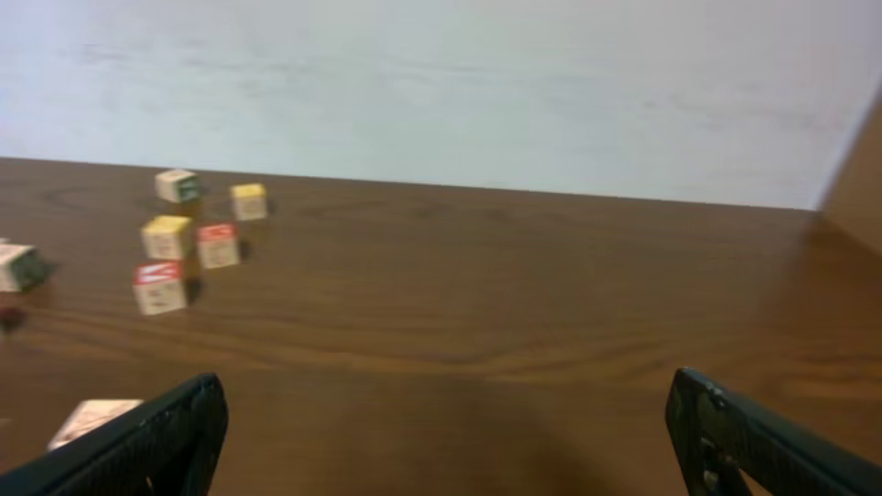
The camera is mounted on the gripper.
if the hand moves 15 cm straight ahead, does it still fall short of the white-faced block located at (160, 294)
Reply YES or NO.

YES

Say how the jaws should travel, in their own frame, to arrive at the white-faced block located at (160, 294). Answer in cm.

left by 22.1 cm; down by 11.0 cm; forward by 23.2 cm

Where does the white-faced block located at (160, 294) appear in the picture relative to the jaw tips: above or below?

above

